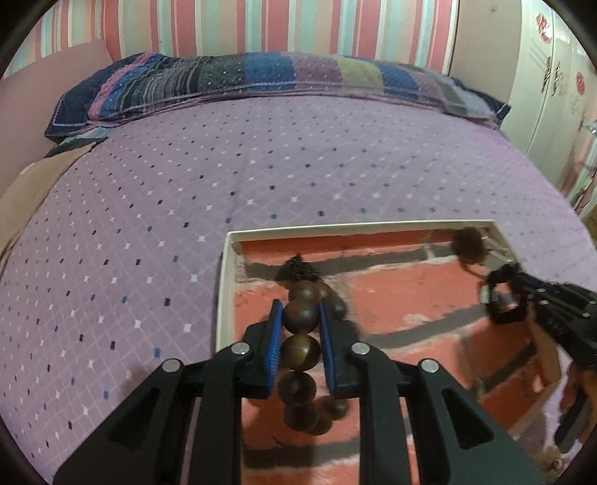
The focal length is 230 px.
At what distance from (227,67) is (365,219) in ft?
2.448

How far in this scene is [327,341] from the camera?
7.9 cm

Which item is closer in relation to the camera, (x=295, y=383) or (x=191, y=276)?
(x=295, y=383)

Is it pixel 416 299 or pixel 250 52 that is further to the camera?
pixel 250 52

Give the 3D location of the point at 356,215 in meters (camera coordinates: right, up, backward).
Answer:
(0.068, 0.034, -0.261)

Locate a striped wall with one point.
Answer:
[261, 26]

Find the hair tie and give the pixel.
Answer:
(501, 298)

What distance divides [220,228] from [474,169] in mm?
531

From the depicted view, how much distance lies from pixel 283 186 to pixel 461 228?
233 millimetres

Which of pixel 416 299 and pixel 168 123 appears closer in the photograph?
pixel 416 299

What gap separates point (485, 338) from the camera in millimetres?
160

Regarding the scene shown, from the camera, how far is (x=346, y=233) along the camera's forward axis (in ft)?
0.697

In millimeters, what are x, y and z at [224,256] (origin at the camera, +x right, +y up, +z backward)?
(-59, -9, -176)

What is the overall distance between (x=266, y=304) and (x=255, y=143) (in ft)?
1.005

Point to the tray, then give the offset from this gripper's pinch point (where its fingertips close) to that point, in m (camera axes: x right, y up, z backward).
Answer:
(223, 283), offset (-0.055, 0.006, -0.031)

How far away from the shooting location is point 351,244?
0.222 meters

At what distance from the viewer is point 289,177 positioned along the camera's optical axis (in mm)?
306

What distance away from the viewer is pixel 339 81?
0.633 metres

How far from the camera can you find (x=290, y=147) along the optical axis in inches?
14.48

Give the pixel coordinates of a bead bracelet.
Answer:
(301, 317)

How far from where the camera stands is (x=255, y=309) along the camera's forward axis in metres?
0.182
